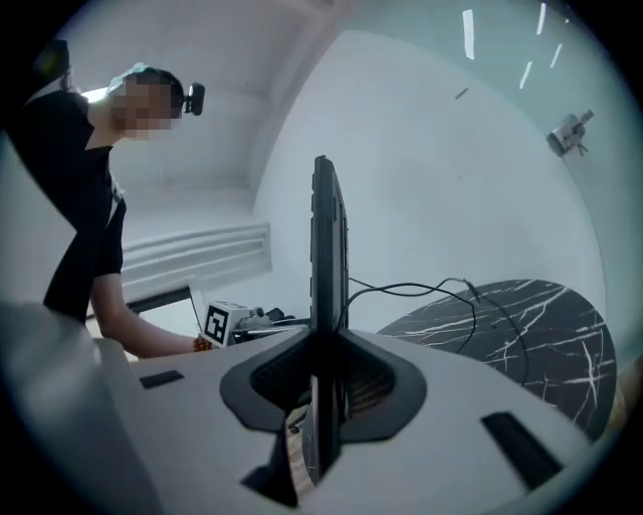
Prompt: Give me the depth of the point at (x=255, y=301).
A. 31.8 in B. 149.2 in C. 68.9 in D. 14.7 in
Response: C

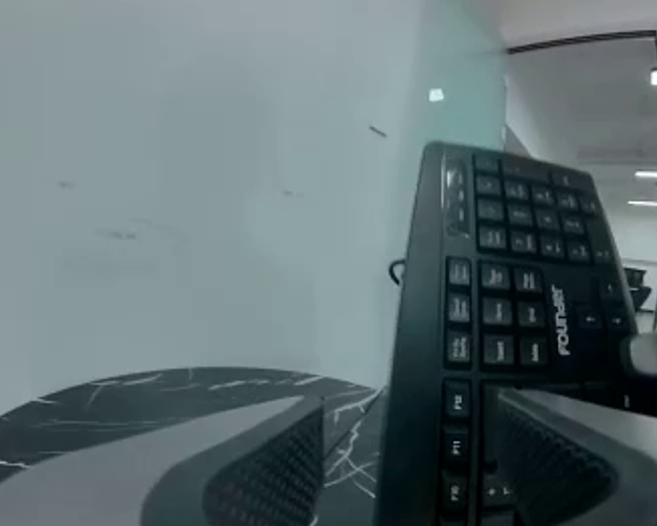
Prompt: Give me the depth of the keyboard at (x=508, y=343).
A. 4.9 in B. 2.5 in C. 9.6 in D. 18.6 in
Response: A

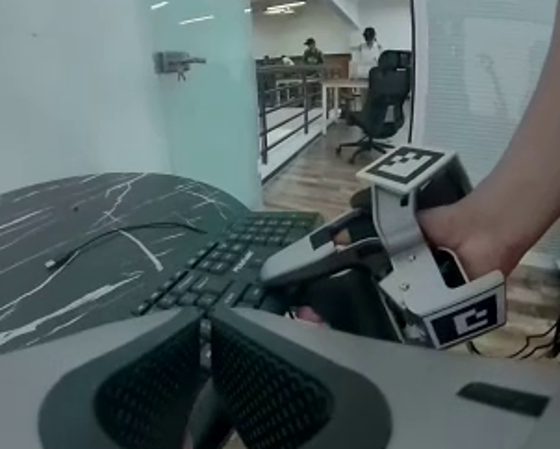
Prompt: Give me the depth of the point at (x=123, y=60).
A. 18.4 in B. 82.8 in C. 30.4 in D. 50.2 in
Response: C

